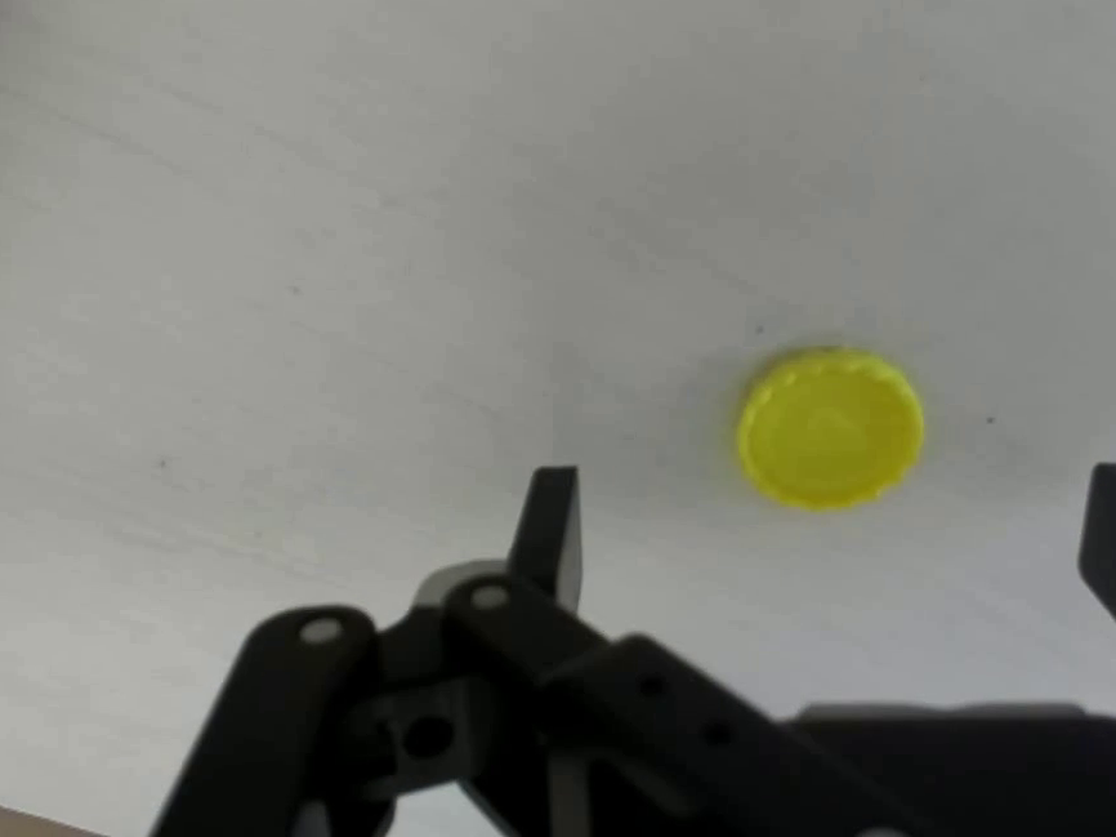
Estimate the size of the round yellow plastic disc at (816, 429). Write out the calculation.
True size ≈ 3.2 cm
Edge pixels: (737, 429), (924, 429)
Size in pixels = 924 − 737 = 187 px
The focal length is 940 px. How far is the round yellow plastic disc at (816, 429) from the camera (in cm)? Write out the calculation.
Distance = focal length × true size ÷ size in pixels = 940 × 3.2 ÷ 187 = 16.1 cm
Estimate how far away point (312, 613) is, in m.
0.107
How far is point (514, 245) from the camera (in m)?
0.144
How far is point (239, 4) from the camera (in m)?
0.124
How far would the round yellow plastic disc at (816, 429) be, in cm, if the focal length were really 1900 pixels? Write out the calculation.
Distance = focal length × true size ÷ size in pixels = 1900 × 3.2 ÷ 187 = 32.5 cm
